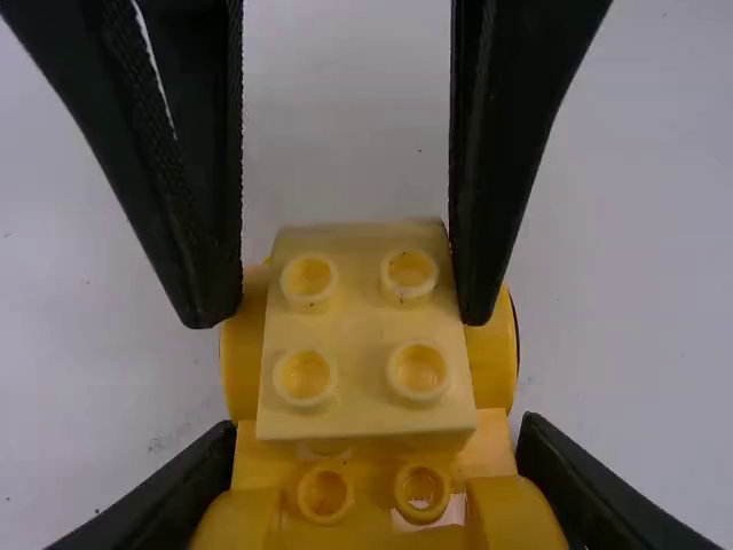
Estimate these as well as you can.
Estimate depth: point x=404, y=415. About 68 millimeters from the camera.
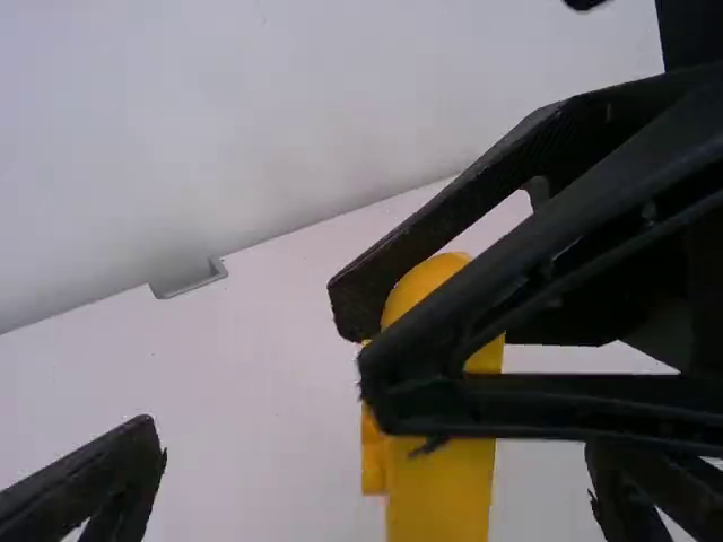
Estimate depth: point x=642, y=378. About 79 millimeters from the camera.
